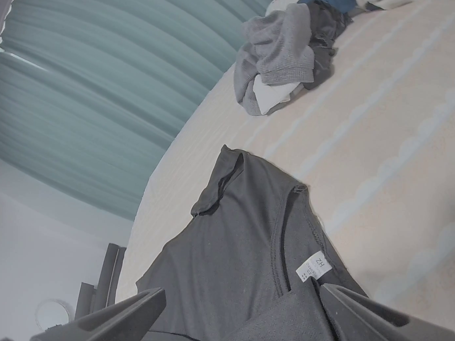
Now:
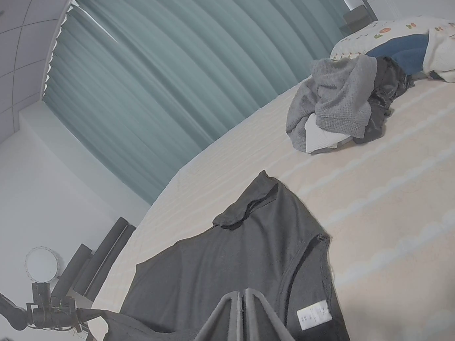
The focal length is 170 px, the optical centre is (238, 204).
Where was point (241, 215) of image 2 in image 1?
[215, 196]
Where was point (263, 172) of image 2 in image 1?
[224, 147]
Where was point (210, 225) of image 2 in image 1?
[190, 218]
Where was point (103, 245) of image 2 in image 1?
[102, 276]
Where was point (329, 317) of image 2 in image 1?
[328, 267]
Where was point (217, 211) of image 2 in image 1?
[193, 201]
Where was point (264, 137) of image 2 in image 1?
[220, 116]
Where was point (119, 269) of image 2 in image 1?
[123, 293]
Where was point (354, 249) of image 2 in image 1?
[335, 189]
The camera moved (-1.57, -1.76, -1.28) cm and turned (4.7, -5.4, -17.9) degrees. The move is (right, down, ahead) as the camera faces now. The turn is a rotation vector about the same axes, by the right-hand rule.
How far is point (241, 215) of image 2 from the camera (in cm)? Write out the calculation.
In image 1: (215, 196)
Lens distortion: small
With the camera's turn undone = (215, 196) rotated by (-4.7, 5.4, 17.9) degrees = (232, 206)
Disparity in x = 232 − 241 = -9 px, too small to triangulate
Depth by eye ≈ 31.4 cm
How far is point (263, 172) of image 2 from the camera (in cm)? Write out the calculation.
In image 1: (224, 147)
Lens distortion: small
With the camera's turn undone = (224, 147) rotated by (-4.7, 5.4, 17.9) degrees = (256, 163)
Disparity in y = 163 − 172 = -9 px, too small to triangulate
Depth by eye ≈ 33.8 cm
